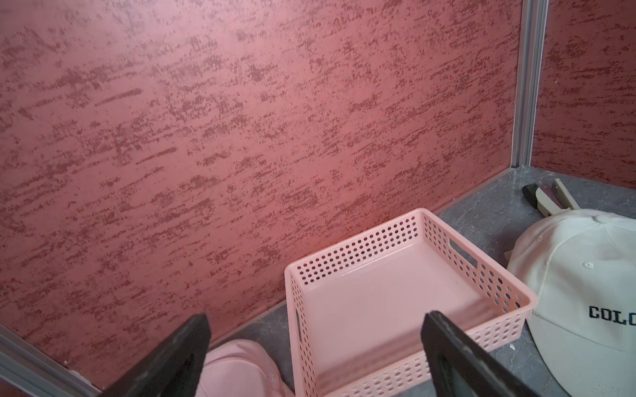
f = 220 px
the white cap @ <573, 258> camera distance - 29 cm
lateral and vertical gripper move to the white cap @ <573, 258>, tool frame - Right by 34 cm, down by 11 cm
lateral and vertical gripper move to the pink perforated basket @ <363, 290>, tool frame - Right by 10 cm, down by 29 cm
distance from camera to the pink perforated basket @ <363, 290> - 47 cm
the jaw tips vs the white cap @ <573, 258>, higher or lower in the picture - Lower
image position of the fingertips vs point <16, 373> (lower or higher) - Higher
